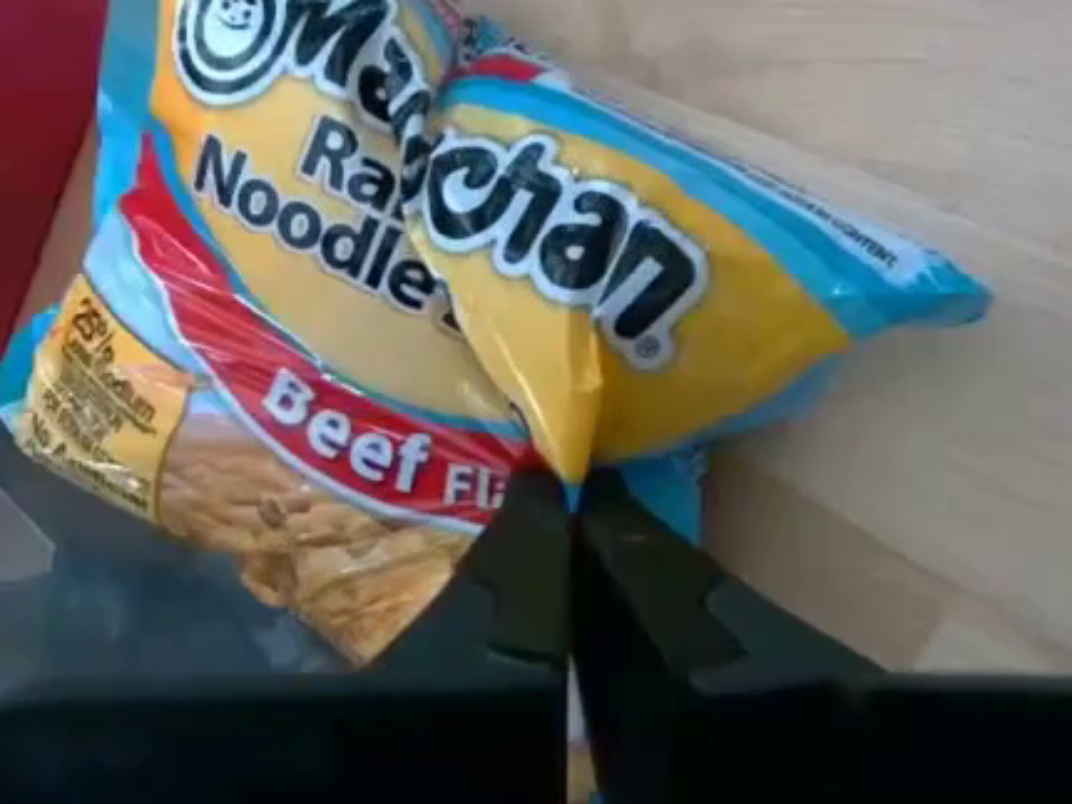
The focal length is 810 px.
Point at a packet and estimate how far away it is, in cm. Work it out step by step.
Location: (667, 285)
Edges: (566, 479), (731, 161)
Size in the image = sqrt((731 - 566)^2 + (479 - 161)^2) = 358 px
Physical size: about 4.4 cm
Distance = focal length * physical size / size in the image = 810 * 4.4 / 358 = 10.0 cm
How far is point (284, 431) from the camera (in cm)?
11.7
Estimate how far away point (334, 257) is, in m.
0.113
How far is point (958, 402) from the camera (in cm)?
10.9
